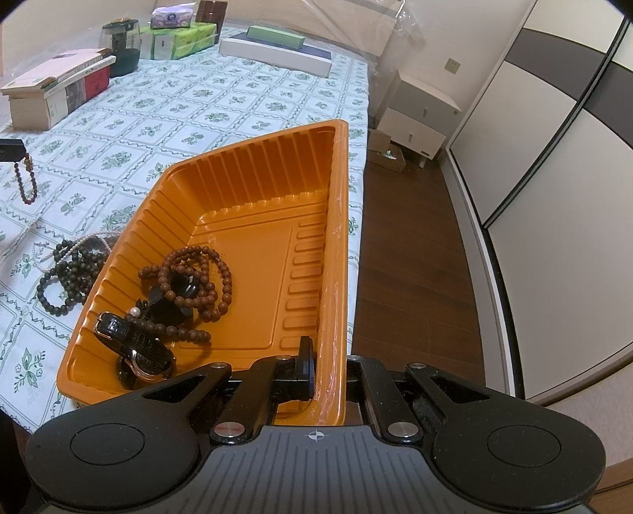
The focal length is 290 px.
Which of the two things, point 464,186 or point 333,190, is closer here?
point 333,190

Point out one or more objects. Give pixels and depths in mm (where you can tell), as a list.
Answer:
- black watch [135,344]: 162 mm
- orange tray [332,245]: 149 mm
- nightstand [419,114]: 1460 mm
- pearl string [79,241]

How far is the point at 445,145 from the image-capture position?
1.810m

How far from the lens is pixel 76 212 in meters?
0.273

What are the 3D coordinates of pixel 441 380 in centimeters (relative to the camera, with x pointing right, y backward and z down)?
(3.5, -7.5, 3.0)

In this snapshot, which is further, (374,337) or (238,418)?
(374,337)

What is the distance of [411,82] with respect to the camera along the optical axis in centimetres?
138.8

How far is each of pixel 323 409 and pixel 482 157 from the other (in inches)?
69.14

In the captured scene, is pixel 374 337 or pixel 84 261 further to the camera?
pixel 374 337

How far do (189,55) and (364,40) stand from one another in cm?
117.9

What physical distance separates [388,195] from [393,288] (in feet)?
1.867

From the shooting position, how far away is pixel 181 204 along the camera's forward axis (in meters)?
0.303

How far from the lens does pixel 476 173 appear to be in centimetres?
144.3

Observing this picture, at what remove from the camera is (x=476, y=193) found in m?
1.409

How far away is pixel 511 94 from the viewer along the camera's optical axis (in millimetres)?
1156

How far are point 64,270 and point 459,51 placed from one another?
2.152m

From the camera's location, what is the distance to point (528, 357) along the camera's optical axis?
82.6cm

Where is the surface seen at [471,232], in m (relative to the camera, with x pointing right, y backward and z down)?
(0.785, -1.343, -0.211)
